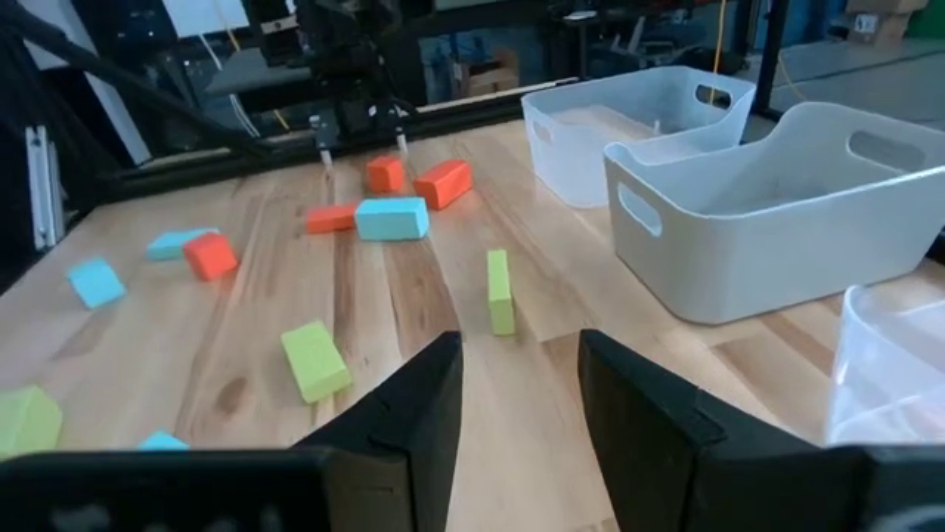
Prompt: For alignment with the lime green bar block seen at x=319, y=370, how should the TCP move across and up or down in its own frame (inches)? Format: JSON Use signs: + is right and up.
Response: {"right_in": -4.3, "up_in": -4.2}

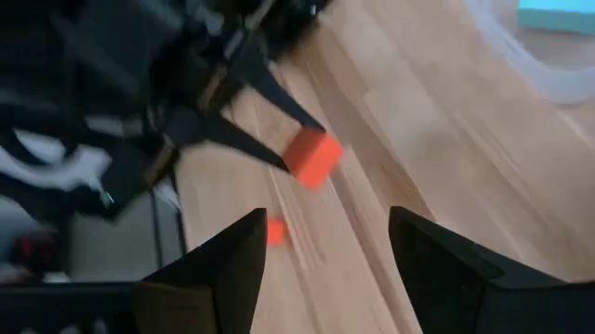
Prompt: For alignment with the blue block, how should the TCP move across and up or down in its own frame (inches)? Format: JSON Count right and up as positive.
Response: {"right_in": 7.8, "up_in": 3.4}

